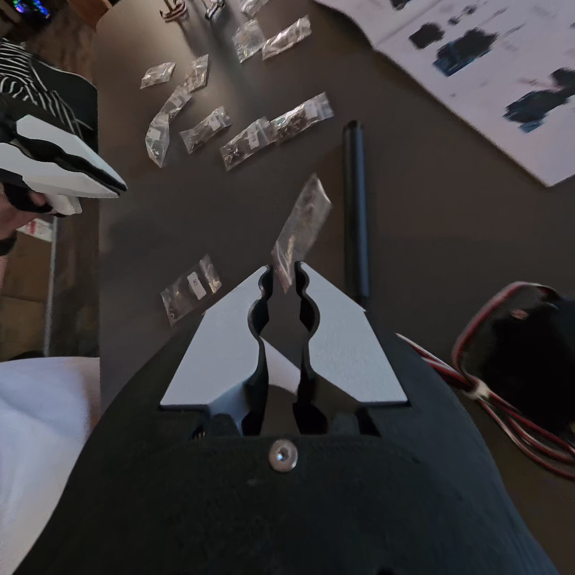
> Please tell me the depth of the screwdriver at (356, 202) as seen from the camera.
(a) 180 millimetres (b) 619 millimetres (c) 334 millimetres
a
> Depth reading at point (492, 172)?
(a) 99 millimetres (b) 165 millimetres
b
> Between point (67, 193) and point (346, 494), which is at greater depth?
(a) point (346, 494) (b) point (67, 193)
b
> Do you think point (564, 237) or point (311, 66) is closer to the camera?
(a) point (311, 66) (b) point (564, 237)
b
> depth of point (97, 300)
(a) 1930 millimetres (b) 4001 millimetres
a
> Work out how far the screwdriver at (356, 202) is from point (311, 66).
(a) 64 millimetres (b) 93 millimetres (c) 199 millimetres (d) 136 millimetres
c
